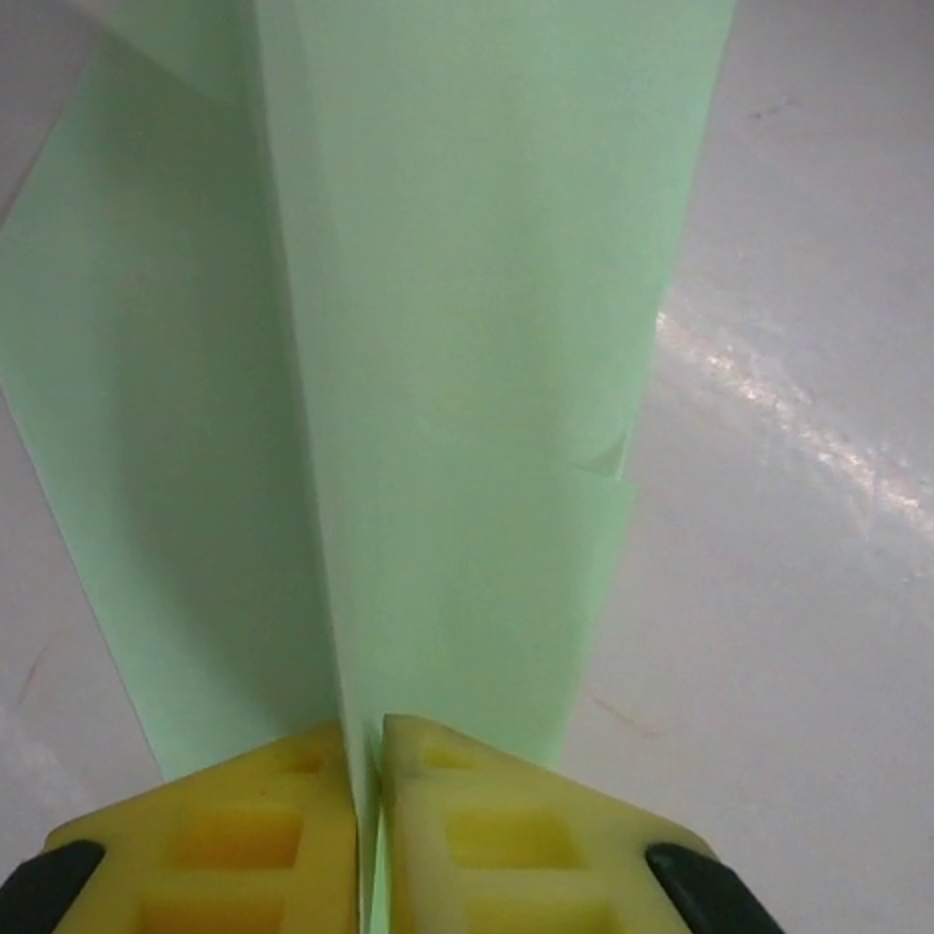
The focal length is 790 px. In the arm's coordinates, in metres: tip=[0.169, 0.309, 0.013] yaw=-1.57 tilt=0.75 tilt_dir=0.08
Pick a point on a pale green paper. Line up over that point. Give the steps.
Pale green paper: pixel (469, 361)
Where the gripper would land: (376, 759)
Gap right in the picture: about 0.013 m
Gap up in the picture: about 0.051 m
Picture right, in the arm's axes = (cos(yaw), sin(yaw)) = (cos(-1.57), sin(-1.57)) = (0.001, -1.000)
Picture up, in the arm's axes = (-sin(yaw), cos(yaw)) = (1.000, 0.001)
Move = gap right * picture right + gap up * picture up = 0.013 * (0.001, -1.000) + 0.051 * (1.000, 0.001) = (0.051, -0.013) m
New position = tip + move = (0.169, 0.309) + (0.051, -0.013) = (0.220, 0.296) m
Distance to move = sqrt(0.051^2 + (-0.013)^2) = 0.053 m
Lined up already (within 0.02 m)? 0.053 >= 0.02, so no
